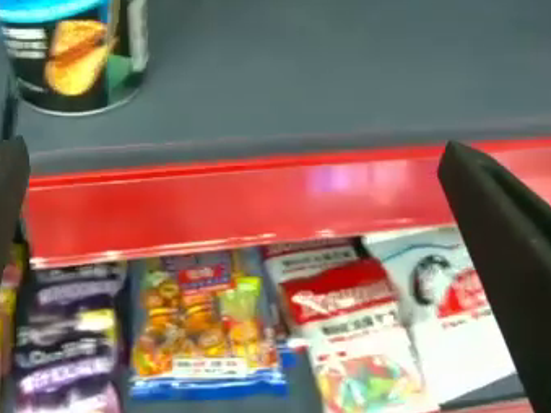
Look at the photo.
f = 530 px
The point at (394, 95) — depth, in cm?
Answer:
approx. 26.1 cm
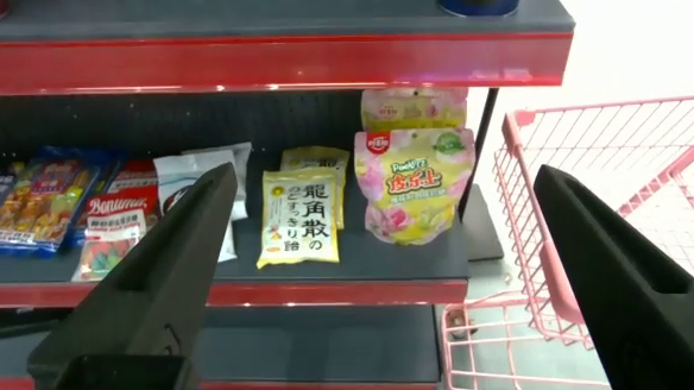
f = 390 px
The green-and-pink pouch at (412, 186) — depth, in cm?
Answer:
approx. 57.9 cm
